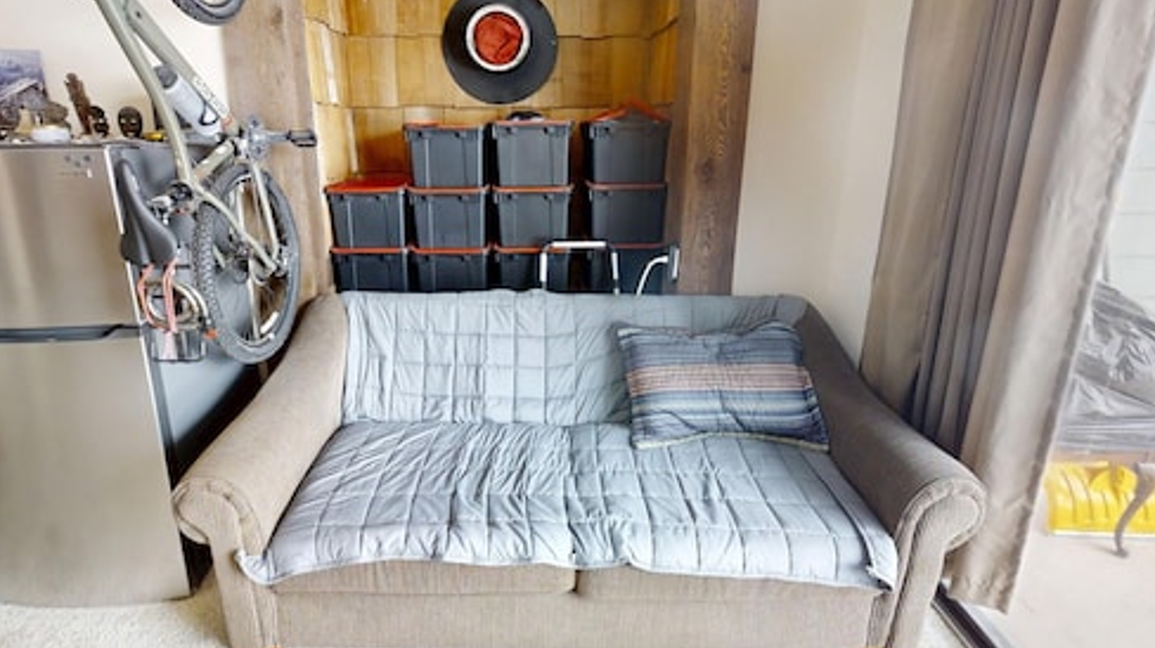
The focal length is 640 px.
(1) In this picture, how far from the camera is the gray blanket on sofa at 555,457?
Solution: Around 163.6 centimetres
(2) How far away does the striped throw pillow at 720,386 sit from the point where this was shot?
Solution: Around 169.4 centimetres
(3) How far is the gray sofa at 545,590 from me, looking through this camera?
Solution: Around 138.8 centimetres
